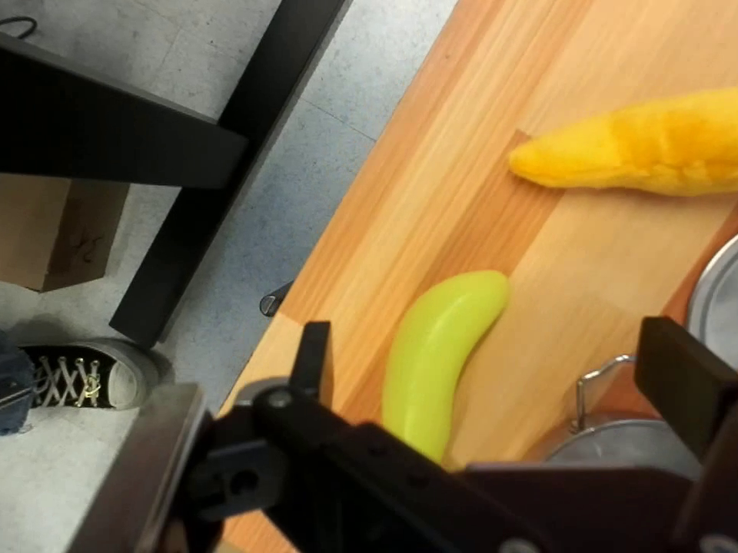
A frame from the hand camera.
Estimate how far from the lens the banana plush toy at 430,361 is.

22.1 centimeters

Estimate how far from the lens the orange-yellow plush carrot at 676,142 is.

18.8 centimeters

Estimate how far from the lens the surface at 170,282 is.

78.5 centimeters

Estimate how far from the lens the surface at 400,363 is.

22.6 centimeters

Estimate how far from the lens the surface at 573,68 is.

22.0 centimeters

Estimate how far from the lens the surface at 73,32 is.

77.3 centimeters

